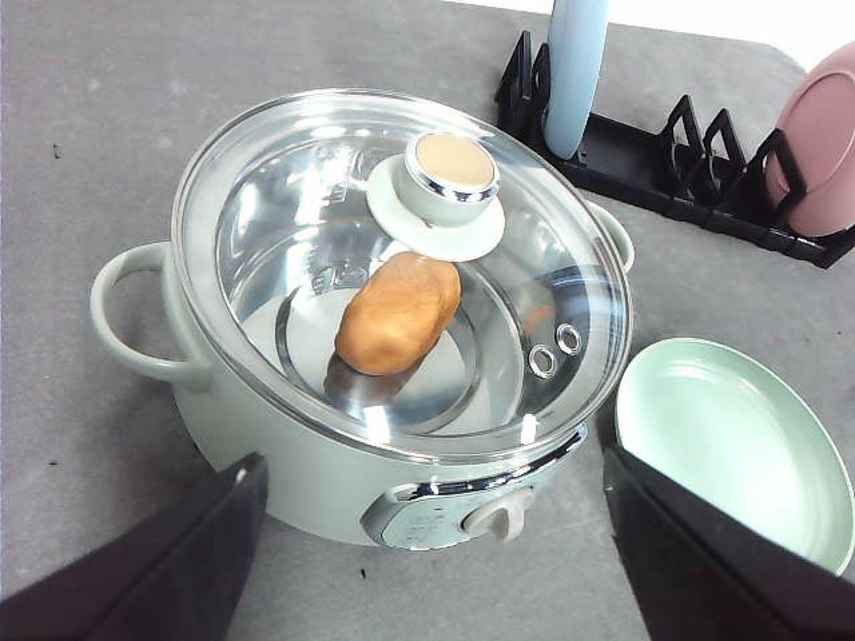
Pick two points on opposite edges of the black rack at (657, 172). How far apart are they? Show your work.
Physical span ≈ 10.8 cm
Edge pixels: (658, 211), (695, 118)
Apparent span = √((695 − 658)² + (211 − 118)²) = 100 px
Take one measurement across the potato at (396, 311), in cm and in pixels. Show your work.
Physical span ≈ 5.3 cm
Edge pixels: (365, 286), (434, 342)
Apparent span = √((434 − 365)² + (342 − 286)²) = 89 px
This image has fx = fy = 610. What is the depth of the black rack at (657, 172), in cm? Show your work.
Distance from the camera = focal length × physical span / apparent span = 610 × 10.8 / 100 = 65.9 cm
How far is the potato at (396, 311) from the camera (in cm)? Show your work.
Distance from the camera = focal length × physical span / apparent span = 610 × 5.3 / 89 = 36.3 cm
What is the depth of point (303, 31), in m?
0.652
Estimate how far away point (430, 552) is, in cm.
37.1
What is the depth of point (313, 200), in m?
0.383
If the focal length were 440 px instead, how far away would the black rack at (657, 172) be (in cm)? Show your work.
Distance from the camera = focal length × physical span / apparent span = 440 × 10.8 / 100 = 47.5 cm
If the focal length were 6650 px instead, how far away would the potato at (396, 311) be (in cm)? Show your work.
Distance from the camera = focal length × physical span / apparent span = 6650 × 5.3 / 89 = 396.0 cm
